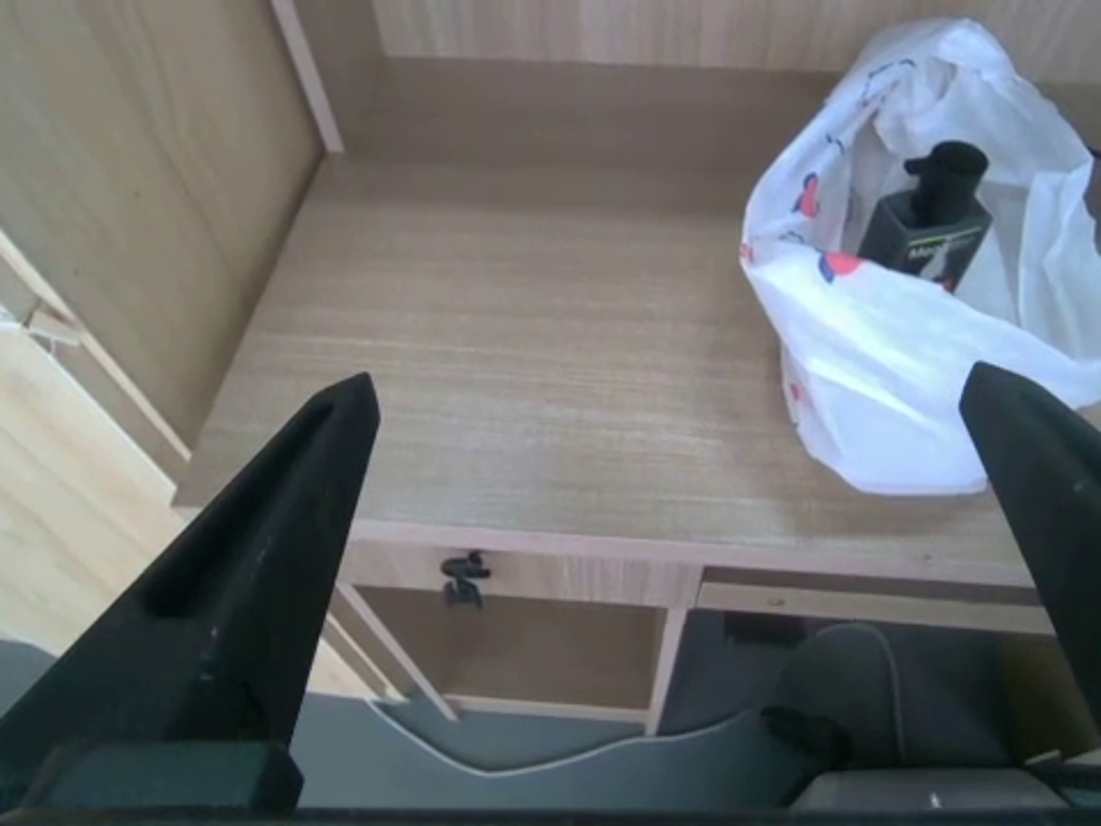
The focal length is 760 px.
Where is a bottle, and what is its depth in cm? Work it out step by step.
Position in the image: (930, 221)
Edge pixels: (896, 192), (987, 229)
Size in the image = √((987 - 896)² + (229 - 192)²) = 98 px
Real size ≈ 5.5 cm
Depth = focal length · real size / size in the image = 760 · 5.5 / 98 = 42.7 cm
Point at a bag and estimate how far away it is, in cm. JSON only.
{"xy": [884, 340], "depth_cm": 37.7}
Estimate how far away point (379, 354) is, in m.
0.488
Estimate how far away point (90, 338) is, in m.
0.397
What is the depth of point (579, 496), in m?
0.432
